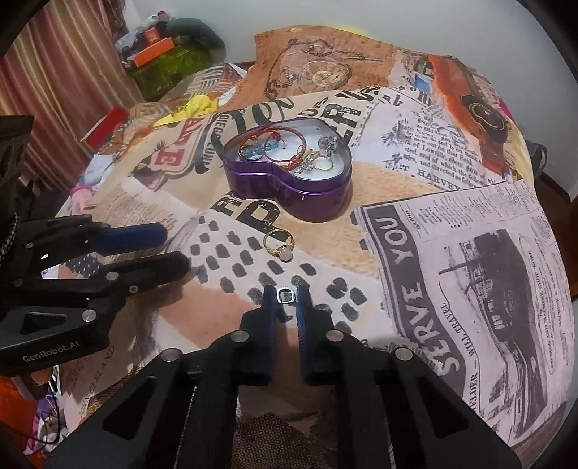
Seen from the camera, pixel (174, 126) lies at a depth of 27.7 centimetres.
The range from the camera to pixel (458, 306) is 10.3 centimetres.
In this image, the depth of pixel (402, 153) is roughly 18.5 centimetres.
